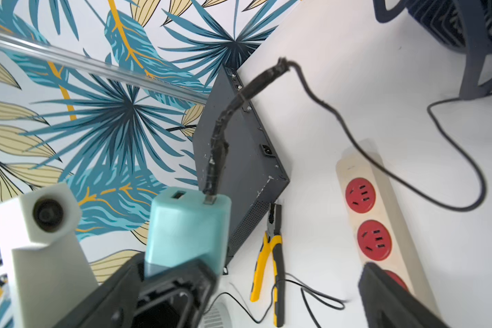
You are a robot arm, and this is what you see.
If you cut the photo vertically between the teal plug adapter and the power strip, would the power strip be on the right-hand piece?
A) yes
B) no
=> A) yes
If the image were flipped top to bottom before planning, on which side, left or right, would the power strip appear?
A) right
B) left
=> A) right
